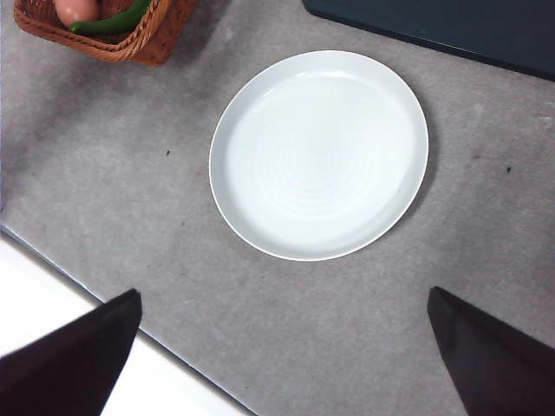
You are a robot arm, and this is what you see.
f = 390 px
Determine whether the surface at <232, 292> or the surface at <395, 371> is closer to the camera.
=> The surface at <395, 371> is closer to the camera.
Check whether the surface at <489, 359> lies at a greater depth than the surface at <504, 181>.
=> No.
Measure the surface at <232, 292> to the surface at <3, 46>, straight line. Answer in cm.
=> I get 46.8 centimeters.
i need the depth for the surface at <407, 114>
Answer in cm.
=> The camera is 31.8 centimeters from the surface at <407, 114>.
